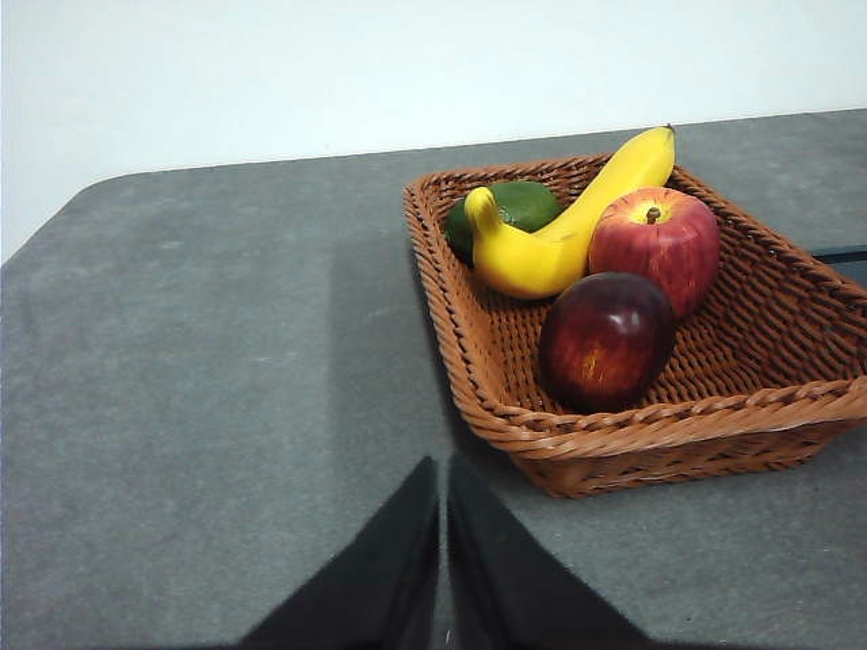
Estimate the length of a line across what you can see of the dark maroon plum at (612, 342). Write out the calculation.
True size ≈ 6.0 cm
Edges: (539, 342), (673, 342)
Size in the image = 673 - 539 = 134 px
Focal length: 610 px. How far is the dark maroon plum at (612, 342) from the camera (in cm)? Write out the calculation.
Distance = focal length * true size / size in the image = 610 * 6.0 / 134 = 27.3 cm
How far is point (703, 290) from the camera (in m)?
0.335
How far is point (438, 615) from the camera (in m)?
0.225
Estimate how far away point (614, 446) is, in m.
0.211
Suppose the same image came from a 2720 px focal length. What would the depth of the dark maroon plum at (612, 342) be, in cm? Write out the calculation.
Distance = focal length * true size / size in the image = 2720 * 6.0 / 134 = 121.8 cm
